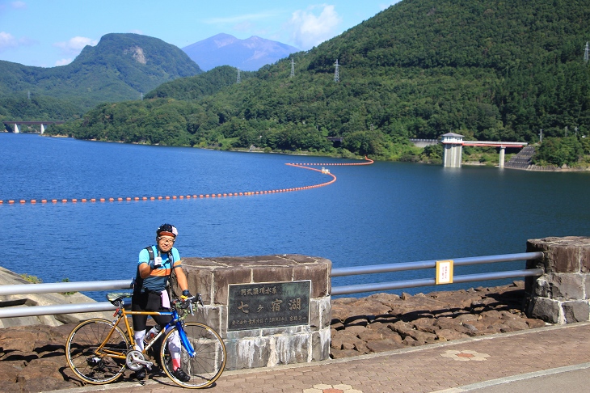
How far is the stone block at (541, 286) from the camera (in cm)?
1089.8
